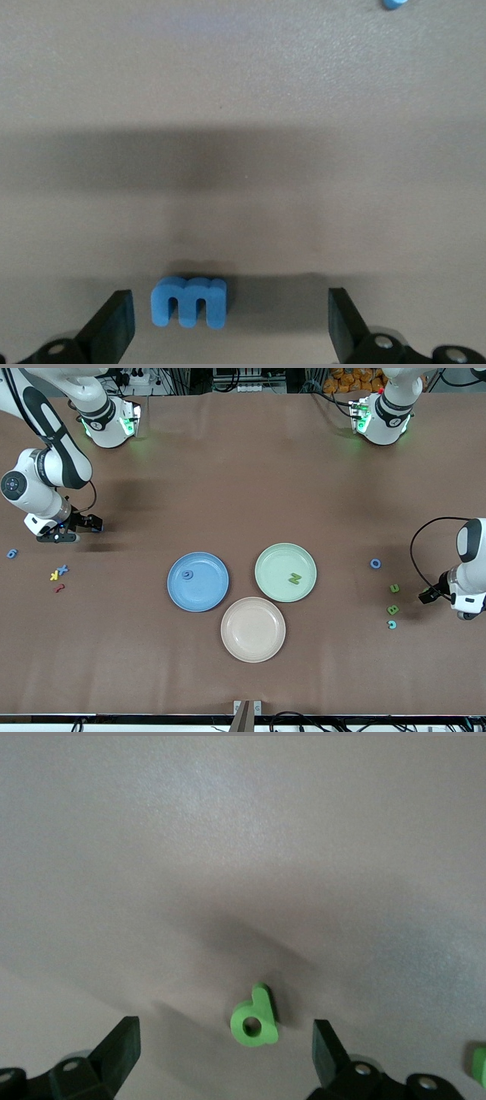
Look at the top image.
[INFO] delta to the blue m-shaped letter near (189, 302) (gripper frame): left by 0.020 metres, then down by 0.001 metres, then back by 0.006 metres
